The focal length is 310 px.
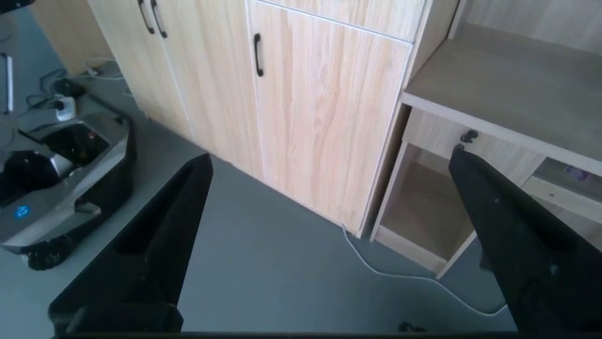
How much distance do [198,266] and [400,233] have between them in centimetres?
64.8

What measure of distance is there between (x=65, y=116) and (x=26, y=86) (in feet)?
1.305

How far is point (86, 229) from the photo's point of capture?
100.4cm

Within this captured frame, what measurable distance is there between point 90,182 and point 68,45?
0.943m

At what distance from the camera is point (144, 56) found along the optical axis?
1040mm

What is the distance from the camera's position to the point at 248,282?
0.954 m

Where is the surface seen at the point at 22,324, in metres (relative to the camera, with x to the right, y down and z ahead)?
(-0.782, 0.421, 0.873)

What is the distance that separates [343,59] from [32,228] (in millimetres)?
963

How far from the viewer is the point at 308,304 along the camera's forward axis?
91.6cm

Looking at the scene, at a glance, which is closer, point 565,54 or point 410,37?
point 410,37

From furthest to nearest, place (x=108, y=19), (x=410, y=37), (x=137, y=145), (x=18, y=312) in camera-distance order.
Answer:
1. (x=137, y=145)
2. (x=108, y=19)
3. (x=18, y=312)
4. (x=410, y=37)

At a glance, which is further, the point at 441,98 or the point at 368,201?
the point at 368,201

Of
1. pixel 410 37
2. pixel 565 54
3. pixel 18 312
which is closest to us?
pixel 410 37

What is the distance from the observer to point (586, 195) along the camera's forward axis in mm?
567

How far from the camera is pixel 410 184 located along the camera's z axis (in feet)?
3.515

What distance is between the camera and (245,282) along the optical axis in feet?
3.131

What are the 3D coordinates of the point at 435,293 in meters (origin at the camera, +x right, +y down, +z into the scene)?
(0.419, 0.362, 0.939)

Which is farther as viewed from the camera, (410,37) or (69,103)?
(69,103)

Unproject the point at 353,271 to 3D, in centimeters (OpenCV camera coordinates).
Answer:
(17.2, 30.7, 97.9)

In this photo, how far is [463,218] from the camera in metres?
0.986

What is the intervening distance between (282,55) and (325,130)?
8.34 inches

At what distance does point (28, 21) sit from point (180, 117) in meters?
1.157

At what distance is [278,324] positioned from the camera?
883 millimetres
